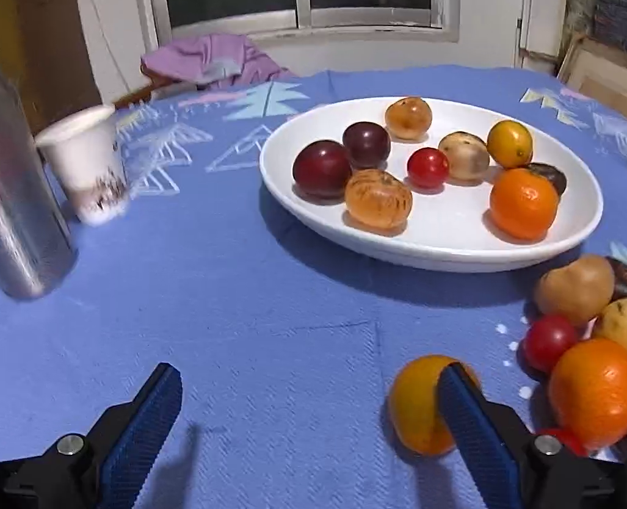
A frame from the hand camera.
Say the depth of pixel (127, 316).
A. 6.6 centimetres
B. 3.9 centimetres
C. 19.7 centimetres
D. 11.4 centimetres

C

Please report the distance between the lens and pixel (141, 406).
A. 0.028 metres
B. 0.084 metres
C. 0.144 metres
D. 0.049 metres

B

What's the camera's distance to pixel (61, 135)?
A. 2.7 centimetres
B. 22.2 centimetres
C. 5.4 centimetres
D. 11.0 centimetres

B

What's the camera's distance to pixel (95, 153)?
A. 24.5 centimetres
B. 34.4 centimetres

A

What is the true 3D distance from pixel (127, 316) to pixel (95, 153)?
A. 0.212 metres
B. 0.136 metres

B

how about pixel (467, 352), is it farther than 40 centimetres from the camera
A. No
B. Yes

A

